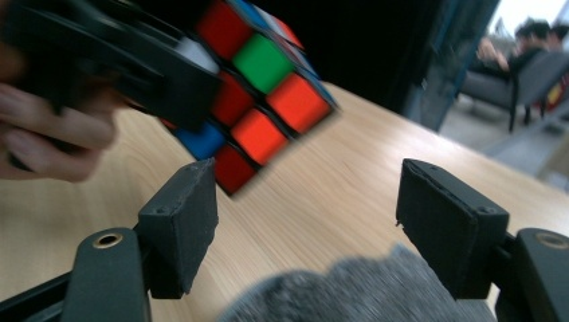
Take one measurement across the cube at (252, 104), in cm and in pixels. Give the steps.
True span ≈ 5.5 cm
Opposite edges: (195, 36), (287, 147)
Span in the image = √((287 − 195)² + (147 − 36)²) = 144 px
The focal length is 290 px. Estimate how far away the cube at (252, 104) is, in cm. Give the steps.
Distance = focal length × true span / span in the image = 290 × 5.5 / 144 = 11.1 cm
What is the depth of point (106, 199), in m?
0.249
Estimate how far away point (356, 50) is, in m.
1.386
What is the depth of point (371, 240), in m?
0.255
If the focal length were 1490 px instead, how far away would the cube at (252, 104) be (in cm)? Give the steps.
Distance = focal length × true span / span in the image = 1490 × 5.5 / 144 = 56.9 cm
